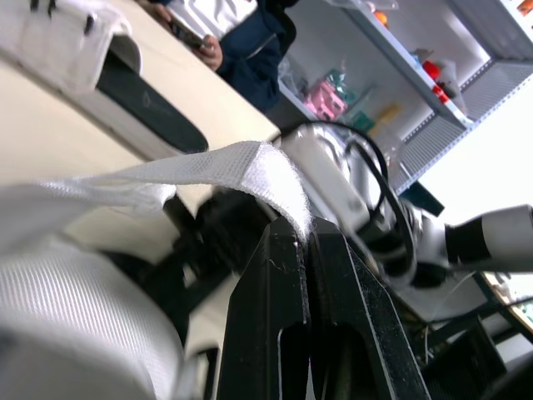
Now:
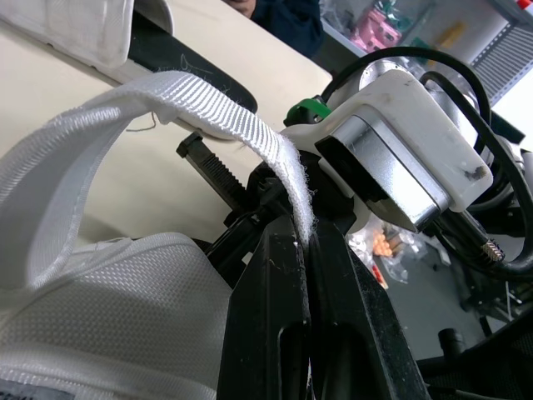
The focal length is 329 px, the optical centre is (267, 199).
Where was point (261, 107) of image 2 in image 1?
[210, 147]
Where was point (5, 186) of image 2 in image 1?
out of view
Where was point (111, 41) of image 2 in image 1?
[81, 70]
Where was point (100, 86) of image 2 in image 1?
[62, 107]
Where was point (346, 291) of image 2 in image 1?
on the gripper
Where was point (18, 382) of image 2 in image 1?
out of view
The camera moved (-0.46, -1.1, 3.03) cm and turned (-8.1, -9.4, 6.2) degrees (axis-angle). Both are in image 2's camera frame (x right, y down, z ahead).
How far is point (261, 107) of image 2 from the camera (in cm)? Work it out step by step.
Match in image 1: (210, 147)
Lens distortion: small
Corrected for the turn = (210, 147) rotated by (8.1, 9.4, -6.2) degrees = (256, 103)
Disparity in x = 256 − 261 = -5 px, too small to triangulate
Depth by eye ≈ 38.5 cm
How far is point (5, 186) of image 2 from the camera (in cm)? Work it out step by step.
Match in image 1: out of view, so can't triangulate
Depth by eye ≈ 7.2 cm
